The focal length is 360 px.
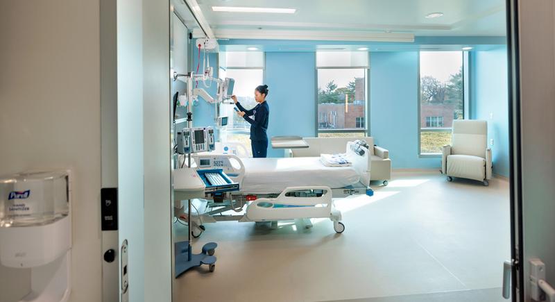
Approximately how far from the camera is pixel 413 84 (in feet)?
24.0

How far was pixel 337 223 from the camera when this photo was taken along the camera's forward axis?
393 cm

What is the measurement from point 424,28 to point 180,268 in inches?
199

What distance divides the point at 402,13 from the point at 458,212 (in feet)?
9.04

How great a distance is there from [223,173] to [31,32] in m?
2.69

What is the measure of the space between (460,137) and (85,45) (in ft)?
23.2

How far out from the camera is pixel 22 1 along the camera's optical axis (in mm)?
994

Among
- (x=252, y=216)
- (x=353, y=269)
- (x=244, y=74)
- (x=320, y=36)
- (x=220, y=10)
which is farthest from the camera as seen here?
(x=244, y=74)

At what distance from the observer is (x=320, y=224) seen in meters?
4.29

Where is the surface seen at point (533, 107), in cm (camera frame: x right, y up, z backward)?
(71, 12, -101)

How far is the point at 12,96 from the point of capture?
1004mm

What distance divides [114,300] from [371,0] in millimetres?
4309

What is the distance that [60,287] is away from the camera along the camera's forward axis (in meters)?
1.01

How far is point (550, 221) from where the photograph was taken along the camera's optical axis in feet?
3.34

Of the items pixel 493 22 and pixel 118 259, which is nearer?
pixel 118 259

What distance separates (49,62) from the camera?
1.01 meters

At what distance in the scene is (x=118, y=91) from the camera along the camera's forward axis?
102 cm

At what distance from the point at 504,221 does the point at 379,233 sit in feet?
5.34

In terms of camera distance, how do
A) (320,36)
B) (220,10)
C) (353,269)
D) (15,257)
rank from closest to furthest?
(15,257) < (353,269) < (220,10) < (320,36)

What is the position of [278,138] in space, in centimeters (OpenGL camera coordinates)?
(2, 22, -639)

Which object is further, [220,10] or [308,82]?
[308,82]

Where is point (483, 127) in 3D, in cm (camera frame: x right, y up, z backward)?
(373, 43, -658)
